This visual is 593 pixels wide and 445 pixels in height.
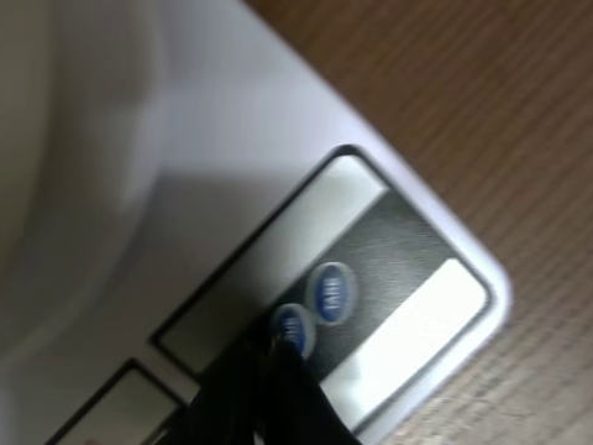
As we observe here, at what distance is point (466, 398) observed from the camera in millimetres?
119

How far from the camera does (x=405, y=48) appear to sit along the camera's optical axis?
116 millimetres

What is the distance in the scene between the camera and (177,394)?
9.7 cm

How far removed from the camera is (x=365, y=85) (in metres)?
0.12

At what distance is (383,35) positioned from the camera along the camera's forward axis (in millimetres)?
116

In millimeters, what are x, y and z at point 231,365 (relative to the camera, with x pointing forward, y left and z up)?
(77, 13, -28)

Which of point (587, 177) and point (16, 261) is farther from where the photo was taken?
point (587, 177)

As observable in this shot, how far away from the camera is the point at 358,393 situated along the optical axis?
10.3 cm

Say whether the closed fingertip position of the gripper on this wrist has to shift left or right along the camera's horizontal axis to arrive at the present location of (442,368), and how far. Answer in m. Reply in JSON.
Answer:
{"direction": "right", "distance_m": 0.046}

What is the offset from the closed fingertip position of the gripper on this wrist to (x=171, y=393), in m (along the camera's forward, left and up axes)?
(0.002, 0.022, -0.008)

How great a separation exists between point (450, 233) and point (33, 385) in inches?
4.29

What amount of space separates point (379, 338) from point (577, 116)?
8.4 centimetres

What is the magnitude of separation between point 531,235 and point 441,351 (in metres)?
0.04

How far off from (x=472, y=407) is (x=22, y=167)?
0.14m

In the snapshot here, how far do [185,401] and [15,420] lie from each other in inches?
1.70

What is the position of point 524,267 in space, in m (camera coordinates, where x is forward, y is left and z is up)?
(0.118, -0.064, -0.013)

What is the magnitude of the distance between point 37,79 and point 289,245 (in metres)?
0.07

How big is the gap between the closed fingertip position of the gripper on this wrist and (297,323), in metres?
0.01

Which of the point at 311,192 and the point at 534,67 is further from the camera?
the point at 534,67

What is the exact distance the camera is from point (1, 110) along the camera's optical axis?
0.09m

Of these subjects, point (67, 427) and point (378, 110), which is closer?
point (67, 427)

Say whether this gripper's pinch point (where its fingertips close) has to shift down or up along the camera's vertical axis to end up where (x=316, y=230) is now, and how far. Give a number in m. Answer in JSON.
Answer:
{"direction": "up", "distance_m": 0.032}

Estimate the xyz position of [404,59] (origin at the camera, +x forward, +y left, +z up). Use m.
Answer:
(0.116, -0.030, 0.046)

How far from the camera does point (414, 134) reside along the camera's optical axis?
117 millimetres

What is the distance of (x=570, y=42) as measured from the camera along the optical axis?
11.7 centimetres
